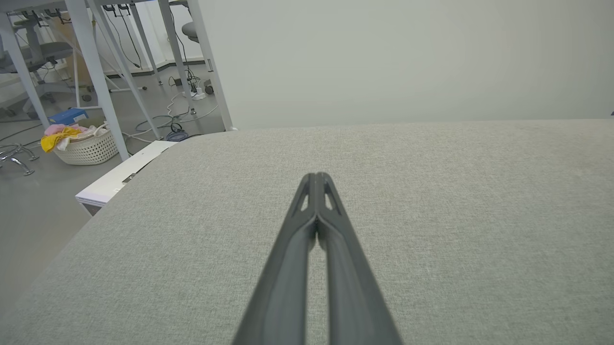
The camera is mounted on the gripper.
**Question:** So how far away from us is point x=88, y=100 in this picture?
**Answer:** 83.1 in

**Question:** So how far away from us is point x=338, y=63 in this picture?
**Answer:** 24.5 in

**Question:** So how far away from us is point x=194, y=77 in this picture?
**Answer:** 86.1 in

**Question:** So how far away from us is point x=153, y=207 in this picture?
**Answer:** 12.5 in

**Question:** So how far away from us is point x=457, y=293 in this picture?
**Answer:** 7.7 in

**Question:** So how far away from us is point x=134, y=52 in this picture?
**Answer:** 87.7 in

